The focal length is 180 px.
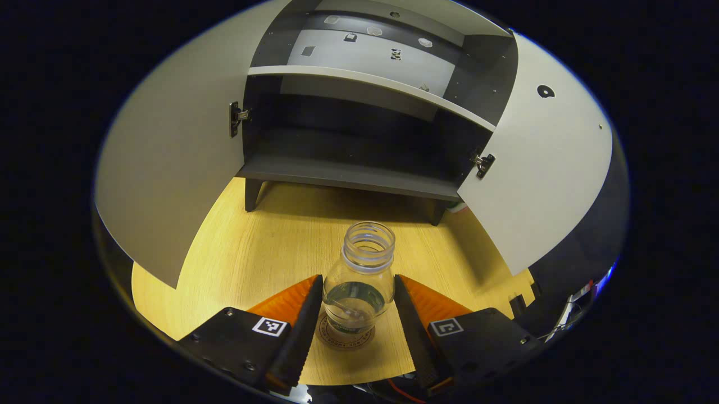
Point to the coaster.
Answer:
(345, 337)

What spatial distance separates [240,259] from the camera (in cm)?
25.4

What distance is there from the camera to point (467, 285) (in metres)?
0.31

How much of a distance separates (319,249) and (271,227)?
0.364ft

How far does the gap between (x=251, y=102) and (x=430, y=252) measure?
0.49m

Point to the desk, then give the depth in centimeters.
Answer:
(269, 247), 29.3 centimeters

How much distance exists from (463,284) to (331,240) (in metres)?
0.31

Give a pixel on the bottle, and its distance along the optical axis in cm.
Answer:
(359, 280), 11.2 cm

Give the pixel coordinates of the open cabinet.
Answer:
(359, 139)

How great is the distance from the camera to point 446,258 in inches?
14.35

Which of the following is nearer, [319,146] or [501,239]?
[501,239]

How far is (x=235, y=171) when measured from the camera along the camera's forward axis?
0.750ft

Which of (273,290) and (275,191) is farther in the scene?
(275,191)

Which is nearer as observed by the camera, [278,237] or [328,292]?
[328,292]

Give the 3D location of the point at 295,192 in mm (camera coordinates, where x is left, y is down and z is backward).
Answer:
(155, -36, -421)

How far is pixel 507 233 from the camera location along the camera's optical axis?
22.6 centimetres

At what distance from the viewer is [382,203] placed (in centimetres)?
46.0

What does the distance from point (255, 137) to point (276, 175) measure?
128mm

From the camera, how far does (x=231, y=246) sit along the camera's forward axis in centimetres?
26.7

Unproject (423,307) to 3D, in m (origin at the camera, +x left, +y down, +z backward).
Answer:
(-0.040, 0.071, -0.088)

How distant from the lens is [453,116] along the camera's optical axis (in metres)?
0.38
